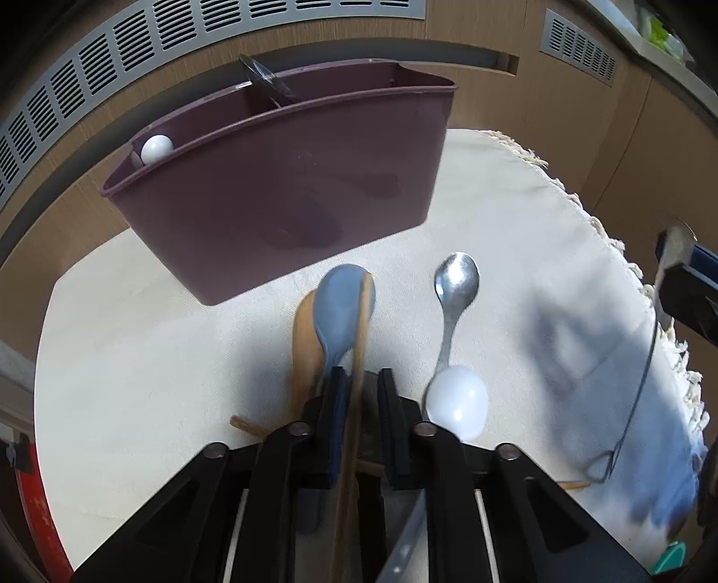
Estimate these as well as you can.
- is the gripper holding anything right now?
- it looks like a thin wooden stick is between the jaws, but i can't tell if it's actually gripped.
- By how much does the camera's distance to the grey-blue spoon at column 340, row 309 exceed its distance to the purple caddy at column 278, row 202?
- Close to 0.8 inches.
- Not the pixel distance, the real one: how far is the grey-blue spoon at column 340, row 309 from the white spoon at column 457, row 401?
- roughly 3.1 inches
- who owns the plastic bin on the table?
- there's no way to tell who owns it from the photo.
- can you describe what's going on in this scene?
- a dark gripper is reaching over a table with a pale cover that has a frilly edge. several spoons and sticks are laid out on it, with a big plastic bin behind them. there are wood-look panels and vents in the background, and part of another dark device on the right with a thin metal utensil.
